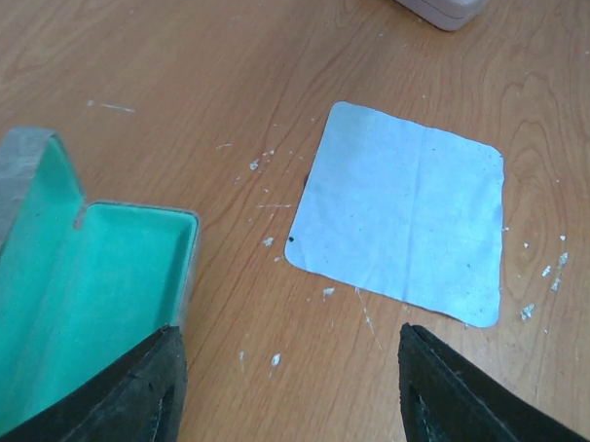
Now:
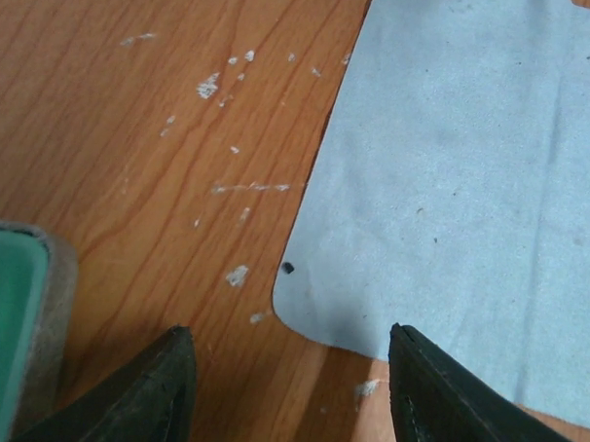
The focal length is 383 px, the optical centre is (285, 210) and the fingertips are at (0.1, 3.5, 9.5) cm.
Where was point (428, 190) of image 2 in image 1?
[356, 207]
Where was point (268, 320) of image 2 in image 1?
[282, 260]
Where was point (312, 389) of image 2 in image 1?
[303, 290]
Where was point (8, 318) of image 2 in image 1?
[177, 251]
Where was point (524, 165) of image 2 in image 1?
[402, 196]
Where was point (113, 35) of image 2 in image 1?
[213, 145]
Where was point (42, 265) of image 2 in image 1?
[194, 227]
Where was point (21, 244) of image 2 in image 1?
[187, 218]
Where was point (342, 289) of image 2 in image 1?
[316, 249]
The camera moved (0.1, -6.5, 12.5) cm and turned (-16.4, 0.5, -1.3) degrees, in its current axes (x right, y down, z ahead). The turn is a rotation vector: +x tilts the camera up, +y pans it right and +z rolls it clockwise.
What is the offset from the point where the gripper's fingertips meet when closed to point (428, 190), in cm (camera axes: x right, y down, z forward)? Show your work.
Match in image 1: (356, 207)
Lens distortion: small
Without the rotation = (356, 207) rotated by (16.4, -0.5, 1.3) degrees = (357, 96)
Shift in y = 96 − 190 = -94 px
Pixels from centre = 96 − 210 = -114 px
Depth = (focal length × move down − pixels from centre × move ahead) / shift = (383 × (-6.5) − (-114) × 12.5) / (-94) = (-2489.5 − (-1425)) / (-94) = -1064.5 / (-94) = 11.3 cm
Right of the camera = (x − centre x) × depth / focal length = (428 − 285) × 11.3 / 383 = 4.2 cm
Down from the camera = (y − centre y) × depth / focal length = (190 − 210) × 11.3 / 383 = -0.6 cm
From the fingertips = (right, down, depth) − fingertips = (4.2, -0.6, 11.3) − (0.1, 3.5, 9.5) = (4.1, -4.1, 1.8) cm
Between the fingers? no
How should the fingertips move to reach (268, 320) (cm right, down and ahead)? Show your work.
Match in image 1: (282, 260)
Lens distortion: small
Without the rotation = (282, 260) rotated by (16.4, -0.5, 1.3) degrees = (279, 149)
Shift in y = 149 − 320 = -171 px
Pixels from centre = 149 − 210 = -61 px
Depth = (focal length × move down − pixels from centre × move ahead) / shift = (383 × (-6.5) − (-61) × 12.5) / (-171) = (-2489.5 − (-762.5)) / (-171) = -1727 / (-171) = 10.1 cm
Right of the camera = (x − centre x) × depth / focal length = (268 − 285) × 10.1 / 383 = -0.4 cm
Down from the camera = (y − centre y) × depth / focal length = (320 − 210) × 10.1 / 383 = 2.9 cm
From the fingertips = (right, down, depth) − fingertips = (-0.4, 2.9, 10.1) − (0.1, 3.5, 9.5) = (-0.5, -0.6, 0.6) cm
Between the fingers? maybe
